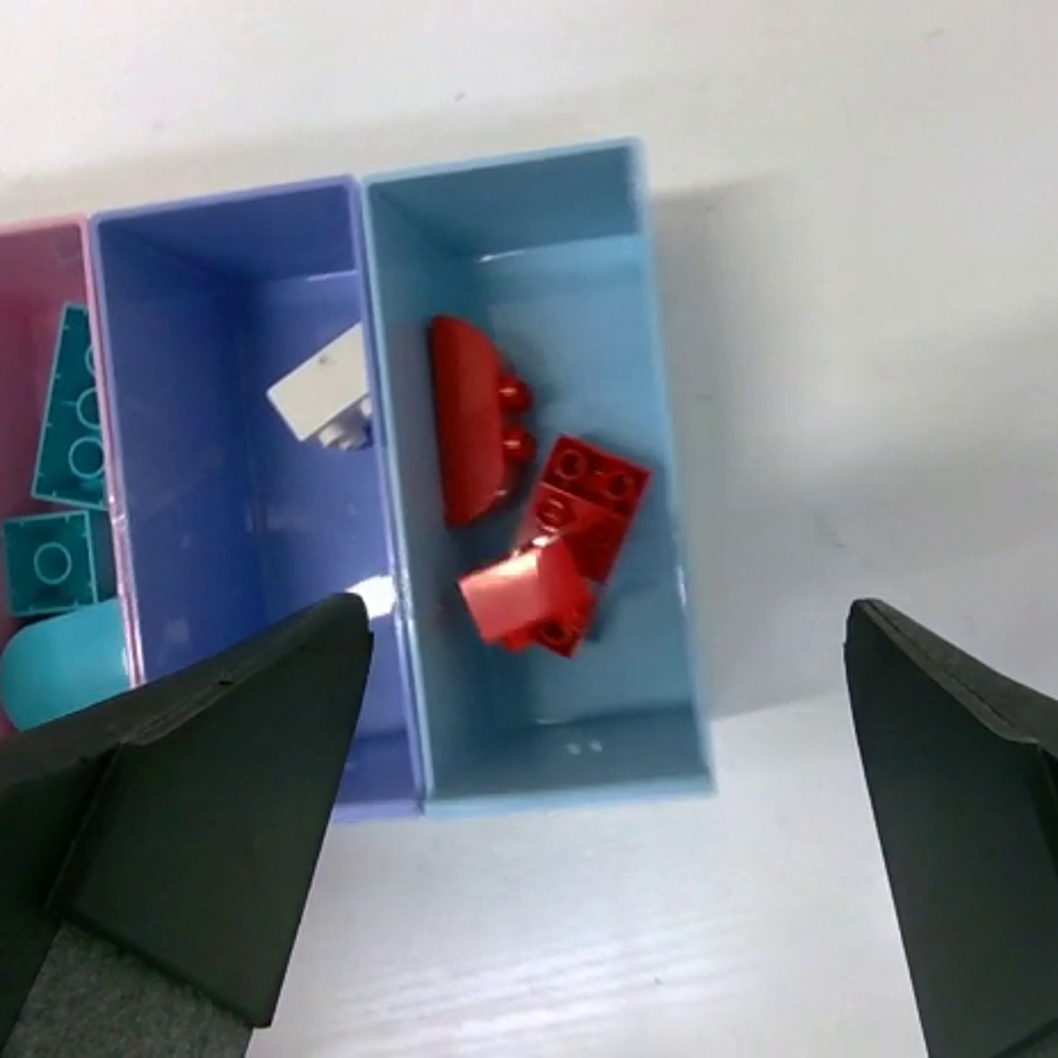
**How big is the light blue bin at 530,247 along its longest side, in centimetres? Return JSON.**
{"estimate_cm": 16.5}

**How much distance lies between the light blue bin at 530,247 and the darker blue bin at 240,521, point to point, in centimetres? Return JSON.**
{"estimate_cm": 13.1}

